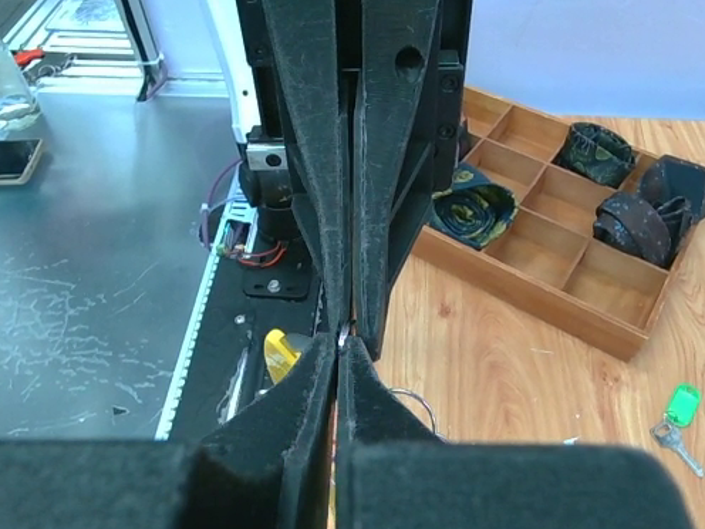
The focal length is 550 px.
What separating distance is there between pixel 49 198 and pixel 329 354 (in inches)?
27.17

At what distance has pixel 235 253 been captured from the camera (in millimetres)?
629

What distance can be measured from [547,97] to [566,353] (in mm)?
451

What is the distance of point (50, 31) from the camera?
950mm

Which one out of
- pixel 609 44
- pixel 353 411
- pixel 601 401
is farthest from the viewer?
pixel 609 44

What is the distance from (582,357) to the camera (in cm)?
53.9

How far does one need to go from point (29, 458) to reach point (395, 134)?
0.427 feet

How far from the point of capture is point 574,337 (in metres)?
0.553

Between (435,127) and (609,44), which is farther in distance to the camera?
(609,44)

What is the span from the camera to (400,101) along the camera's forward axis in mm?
150

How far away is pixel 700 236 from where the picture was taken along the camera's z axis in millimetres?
633

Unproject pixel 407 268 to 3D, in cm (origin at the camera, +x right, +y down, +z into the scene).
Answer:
(6.1, 0.4, 61.5)

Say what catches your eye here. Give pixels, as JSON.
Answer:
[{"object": "keyring", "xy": [412, 403]}]

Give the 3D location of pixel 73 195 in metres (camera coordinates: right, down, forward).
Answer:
(-0.350, -0.086, 0.698)

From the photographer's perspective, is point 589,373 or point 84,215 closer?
point 589,373

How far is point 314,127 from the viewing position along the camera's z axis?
0.498 ft

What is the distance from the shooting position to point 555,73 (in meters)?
0.797

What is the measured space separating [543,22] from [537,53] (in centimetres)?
4.5
